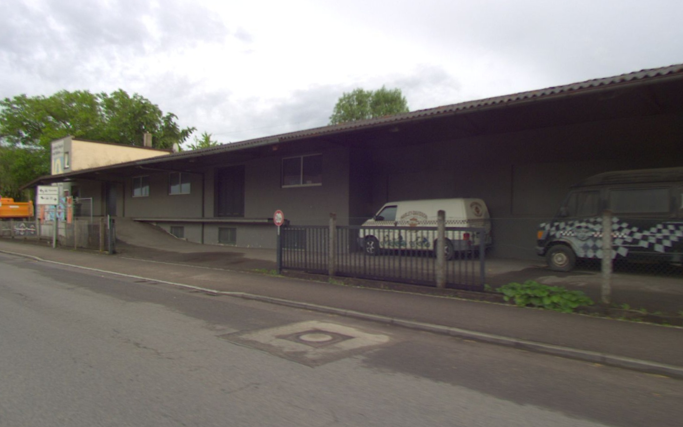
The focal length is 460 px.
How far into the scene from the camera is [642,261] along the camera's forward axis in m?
11.0

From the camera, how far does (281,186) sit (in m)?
20.5

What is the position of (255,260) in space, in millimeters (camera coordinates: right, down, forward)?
(-3077, 1656, 16587)

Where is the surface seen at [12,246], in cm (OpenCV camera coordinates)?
(-2149, 211, 3014)

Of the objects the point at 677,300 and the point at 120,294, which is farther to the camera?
the point at 120,294

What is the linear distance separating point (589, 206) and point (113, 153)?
40.0 meters

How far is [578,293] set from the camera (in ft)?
25.5

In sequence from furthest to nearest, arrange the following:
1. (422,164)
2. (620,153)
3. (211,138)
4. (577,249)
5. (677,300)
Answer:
(211,138) → (422,164) → (620,153) → (577,249) → (677,300)

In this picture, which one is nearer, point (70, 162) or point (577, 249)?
point (577, 249)

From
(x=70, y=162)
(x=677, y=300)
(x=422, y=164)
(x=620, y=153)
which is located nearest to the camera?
(x=677, y=300)

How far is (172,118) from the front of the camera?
47.6 m

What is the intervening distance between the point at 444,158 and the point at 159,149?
37847 mm

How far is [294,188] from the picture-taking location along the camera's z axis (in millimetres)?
19959

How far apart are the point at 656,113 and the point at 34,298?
1575cm

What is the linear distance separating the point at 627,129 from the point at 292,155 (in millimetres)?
11601

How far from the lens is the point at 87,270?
16.7 meters

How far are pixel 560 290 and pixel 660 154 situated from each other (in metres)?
7.03

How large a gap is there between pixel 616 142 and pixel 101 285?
14.7m

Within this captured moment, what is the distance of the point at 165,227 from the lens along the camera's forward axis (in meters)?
27.3

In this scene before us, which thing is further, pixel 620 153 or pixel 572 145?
pixel 572 145

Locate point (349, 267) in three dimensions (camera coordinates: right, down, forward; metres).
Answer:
(0.23, 1.54, 13.51)

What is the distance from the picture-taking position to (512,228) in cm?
1497

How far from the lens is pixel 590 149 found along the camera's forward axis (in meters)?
13.5
